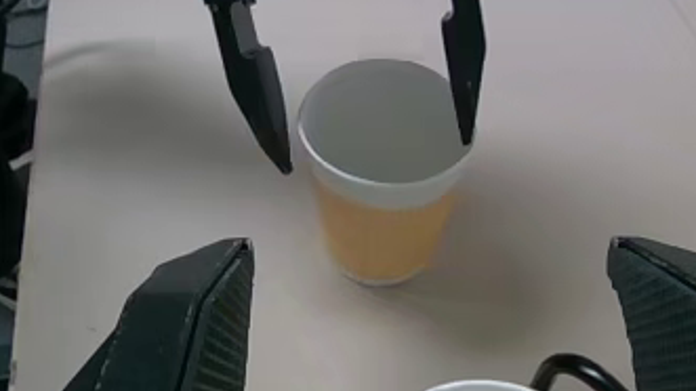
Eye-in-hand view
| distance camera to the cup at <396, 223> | 34 centimetres |
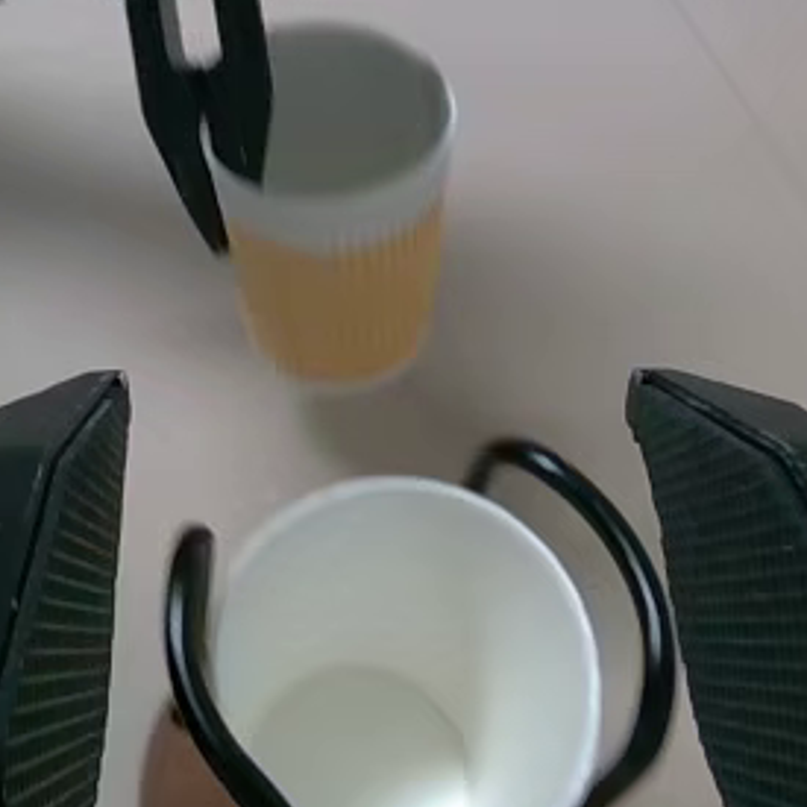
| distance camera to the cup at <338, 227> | 30 centimetres |
